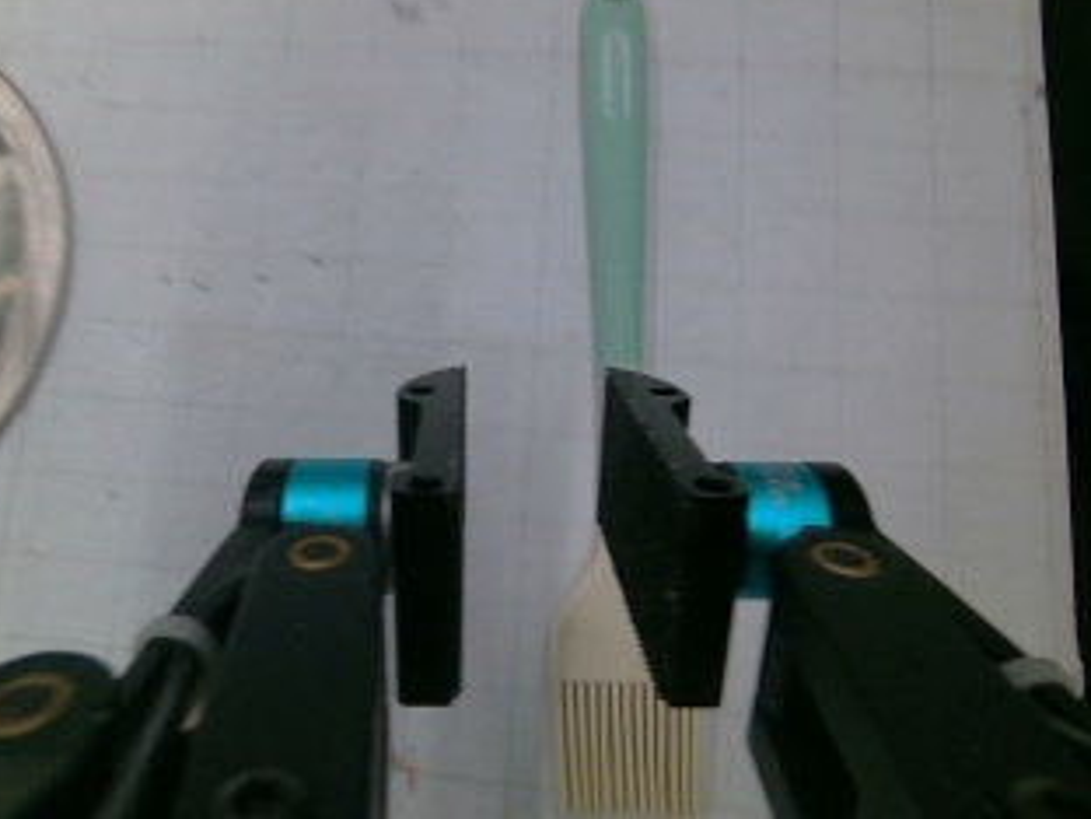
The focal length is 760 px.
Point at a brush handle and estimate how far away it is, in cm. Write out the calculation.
Pixel: (613, 26)
Opposite edges: (585, 173), (645, 173)
Size in pixels = 645 - 585 = 60 px
Actual size ≈ 1.5 cm
Distance from the camera = focal length · actual size / size in pixels = 760 · 1.5 / 60 = 19.0 cm
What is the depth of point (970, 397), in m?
0.177
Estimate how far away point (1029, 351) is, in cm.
17.8
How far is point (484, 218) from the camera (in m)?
0.191
